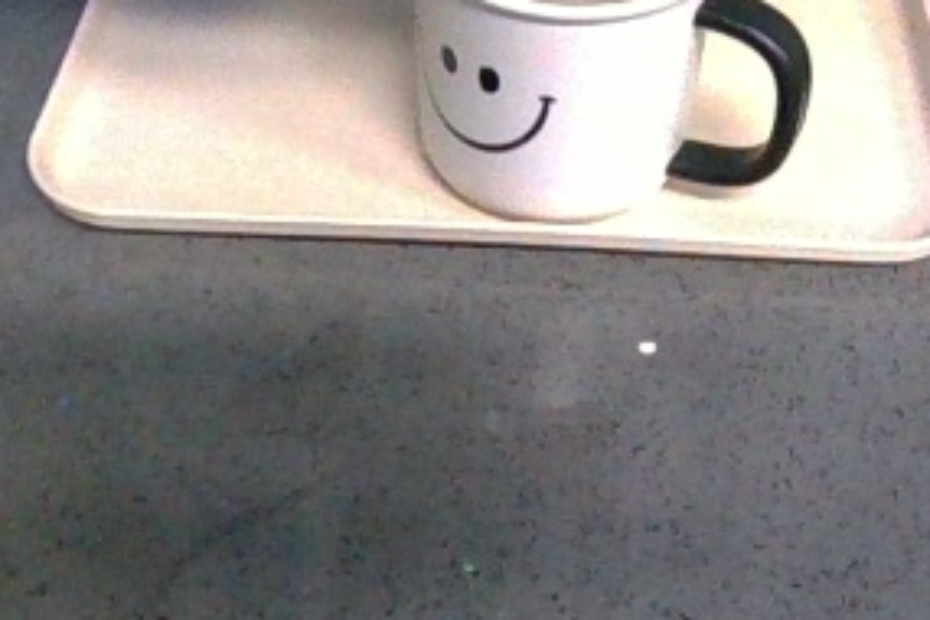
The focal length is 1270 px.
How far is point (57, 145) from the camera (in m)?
0.43
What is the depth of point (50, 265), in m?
0.41
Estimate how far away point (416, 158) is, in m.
0.43
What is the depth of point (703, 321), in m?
0.39
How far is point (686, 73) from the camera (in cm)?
39.5
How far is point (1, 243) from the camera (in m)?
0.41
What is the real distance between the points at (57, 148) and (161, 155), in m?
0.04
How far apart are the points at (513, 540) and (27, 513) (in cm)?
13.3
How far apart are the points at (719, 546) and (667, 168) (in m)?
0.13
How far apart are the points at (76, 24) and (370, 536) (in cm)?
24.2
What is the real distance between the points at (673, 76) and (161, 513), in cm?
19.8
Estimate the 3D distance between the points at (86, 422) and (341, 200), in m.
0.12
